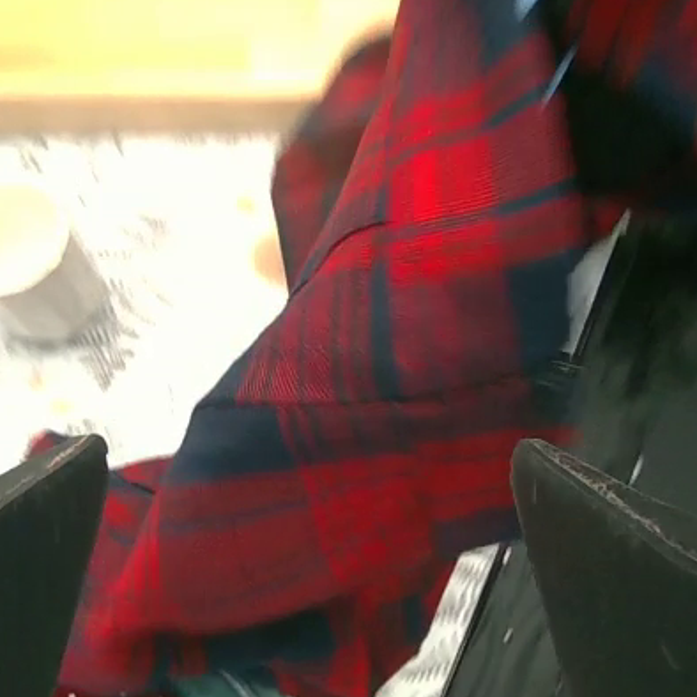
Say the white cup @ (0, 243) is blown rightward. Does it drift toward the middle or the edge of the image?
The middle
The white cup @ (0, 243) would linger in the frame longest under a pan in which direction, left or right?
Left
